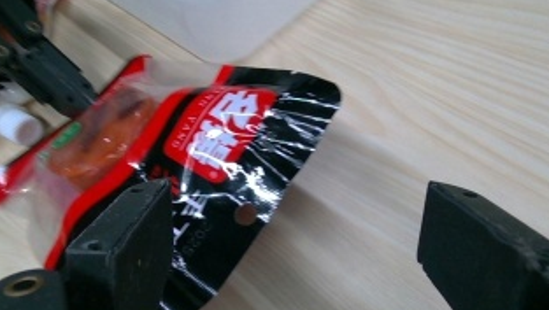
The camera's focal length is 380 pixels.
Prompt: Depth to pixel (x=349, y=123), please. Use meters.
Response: Its depth is about 0.199 meters.

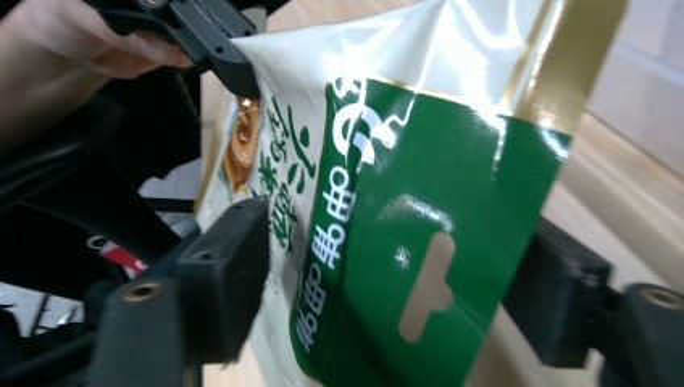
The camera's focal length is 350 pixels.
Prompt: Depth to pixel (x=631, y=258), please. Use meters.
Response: Its depth is about 0.121 meters.

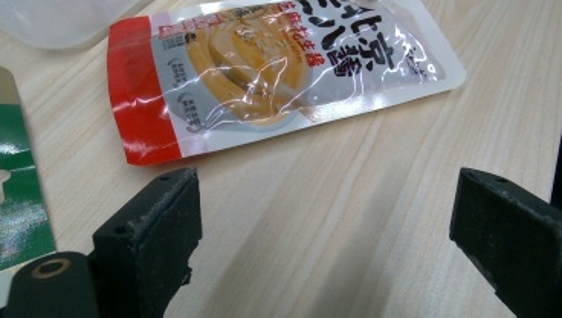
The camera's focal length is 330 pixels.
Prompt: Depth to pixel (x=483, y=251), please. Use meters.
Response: Its depth is about 0.080 meters.

